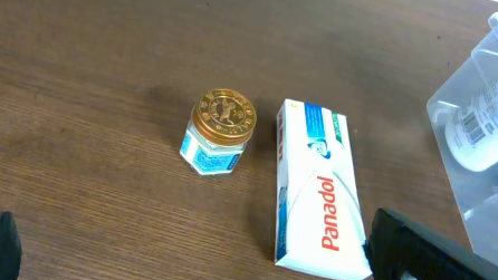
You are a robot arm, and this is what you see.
Determine the left-right offset of the Panadol box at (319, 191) from the fingertips.
78 mm right

remaining gripper advance to the Panadol box?
roughly 111 mm

Are my fingertips within 270 mm of the gold-lidded jar? Return a boolean.
true

